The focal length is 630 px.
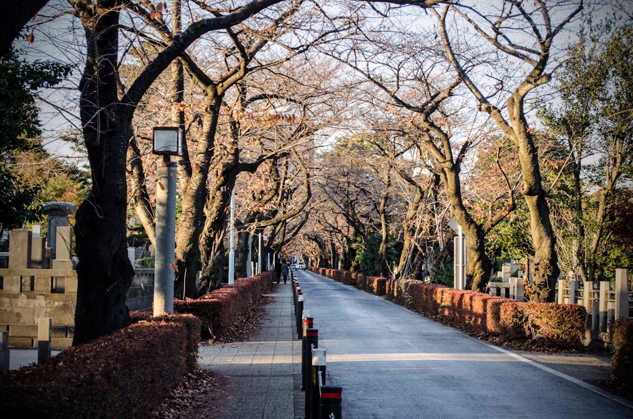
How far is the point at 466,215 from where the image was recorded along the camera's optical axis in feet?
65.0

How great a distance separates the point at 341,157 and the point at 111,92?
27.7 metres

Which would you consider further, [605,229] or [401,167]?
[401,167]

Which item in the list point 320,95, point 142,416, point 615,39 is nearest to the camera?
point 142,416

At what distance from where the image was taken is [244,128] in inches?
637

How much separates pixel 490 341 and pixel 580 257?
33.7 feet

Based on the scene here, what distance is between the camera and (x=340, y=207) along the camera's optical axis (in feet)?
150

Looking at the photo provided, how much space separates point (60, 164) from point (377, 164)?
2497 cm

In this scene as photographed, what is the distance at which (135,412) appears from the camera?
18.2ft

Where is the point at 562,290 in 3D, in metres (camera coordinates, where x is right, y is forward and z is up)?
(6.77, 17.33, -2.24)

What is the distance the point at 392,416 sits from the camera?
773 centimetres

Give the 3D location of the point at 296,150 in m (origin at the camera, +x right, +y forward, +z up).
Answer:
(-0.76, 23.86, 2.22)

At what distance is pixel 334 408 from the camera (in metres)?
4.53

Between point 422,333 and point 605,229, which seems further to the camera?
point 605,229

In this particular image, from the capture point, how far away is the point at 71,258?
12.7 metres

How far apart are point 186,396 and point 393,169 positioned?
73.5 ft

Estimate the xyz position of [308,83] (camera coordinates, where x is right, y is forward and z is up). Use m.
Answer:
(-0.22, 17.36, 3.47)

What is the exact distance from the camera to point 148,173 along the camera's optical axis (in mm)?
16219

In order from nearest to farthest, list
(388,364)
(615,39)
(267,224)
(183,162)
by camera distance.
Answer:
(388,364) < (183,162) < (615,39) < (267,224)

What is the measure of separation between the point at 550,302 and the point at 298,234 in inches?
2471

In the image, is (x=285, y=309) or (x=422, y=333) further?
(x=285, y=309)

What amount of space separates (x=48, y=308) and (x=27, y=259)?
1204 mm

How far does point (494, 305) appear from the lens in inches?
612
